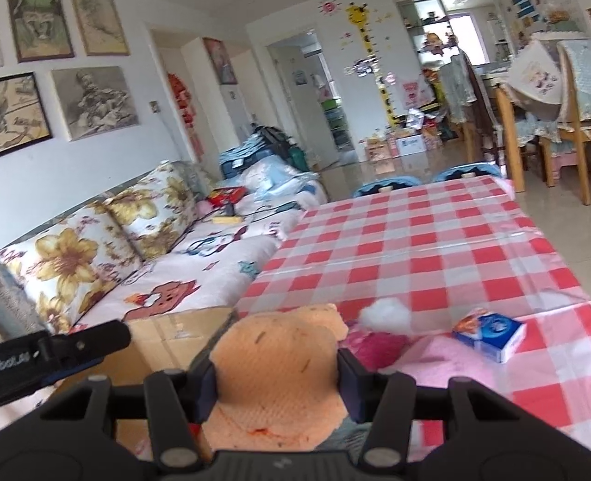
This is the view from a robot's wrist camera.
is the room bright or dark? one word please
bright

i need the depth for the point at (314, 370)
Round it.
0.1 meters

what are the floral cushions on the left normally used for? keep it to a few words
leaning on or decorating a sofa

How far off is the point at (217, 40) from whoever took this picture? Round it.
2.8 meters

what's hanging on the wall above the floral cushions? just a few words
framed pictures

